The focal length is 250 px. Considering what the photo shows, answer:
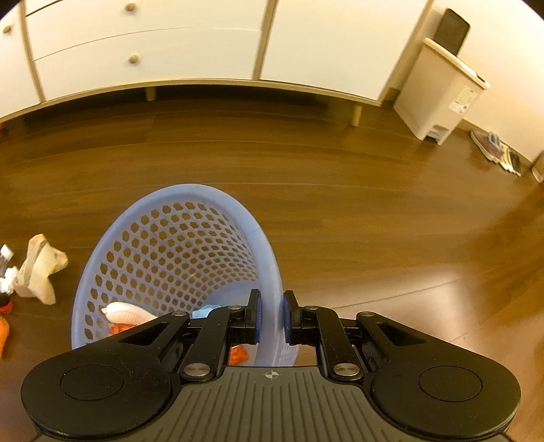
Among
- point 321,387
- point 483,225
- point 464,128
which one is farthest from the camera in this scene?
point 464,128

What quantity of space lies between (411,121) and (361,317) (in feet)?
3.57

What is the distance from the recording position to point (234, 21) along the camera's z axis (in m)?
0.41

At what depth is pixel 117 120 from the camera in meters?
0.58

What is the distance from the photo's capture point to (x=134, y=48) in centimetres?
40.2

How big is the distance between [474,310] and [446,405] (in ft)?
2.40

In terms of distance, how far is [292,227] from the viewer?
52.3 cm

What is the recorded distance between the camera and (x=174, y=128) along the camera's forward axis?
0.60m

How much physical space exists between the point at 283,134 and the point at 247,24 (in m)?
0.33

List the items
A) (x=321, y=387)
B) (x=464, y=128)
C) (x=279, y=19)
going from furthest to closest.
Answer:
(x=464, y=128) → (x=279, y=19) → (x=321, y=387)

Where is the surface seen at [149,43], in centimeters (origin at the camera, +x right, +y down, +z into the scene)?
(-28.7, -45.0, 40.4)

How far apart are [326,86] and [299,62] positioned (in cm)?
11.4

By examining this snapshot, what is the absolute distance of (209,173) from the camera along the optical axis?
55.2 cm

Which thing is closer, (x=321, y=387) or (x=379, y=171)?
(x=321, y=387)

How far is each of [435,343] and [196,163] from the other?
0.58 m

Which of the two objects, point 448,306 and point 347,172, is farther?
point 347,172

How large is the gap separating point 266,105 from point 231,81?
7.37 inches

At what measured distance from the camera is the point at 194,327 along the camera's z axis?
0.09 m

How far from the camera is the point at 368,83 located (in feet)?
1.96

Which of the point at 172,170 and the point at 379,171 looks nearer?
the point at 172,170

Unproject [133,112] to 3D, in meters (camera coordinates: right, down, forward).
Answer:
(-0.420, -0.373, 0.608)

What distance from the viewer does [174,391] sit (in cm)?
4.9

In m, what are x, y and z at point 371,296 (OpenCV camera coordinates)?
(0.202, 0.124, 0.481)
